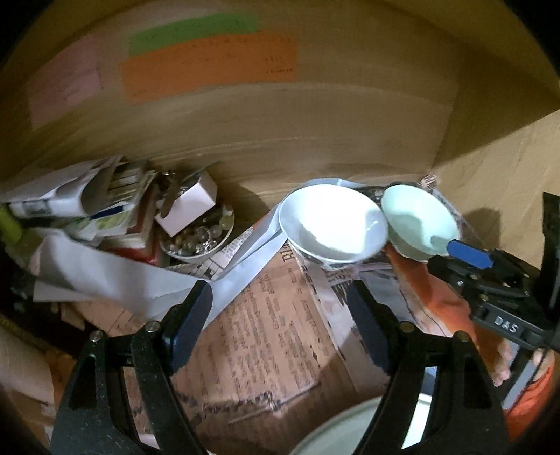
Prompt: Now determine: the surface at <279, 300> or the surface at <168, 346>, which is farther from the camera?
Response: surface at <279, 300>

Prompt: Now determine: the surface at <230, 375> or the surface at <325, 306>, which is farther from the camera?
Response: surface at <325, 306>

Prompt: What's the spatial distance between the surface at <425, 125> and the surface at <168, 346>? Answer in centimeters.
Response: 44.5

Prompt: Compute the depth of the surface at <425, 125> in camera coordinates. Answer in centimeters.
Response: 29.2

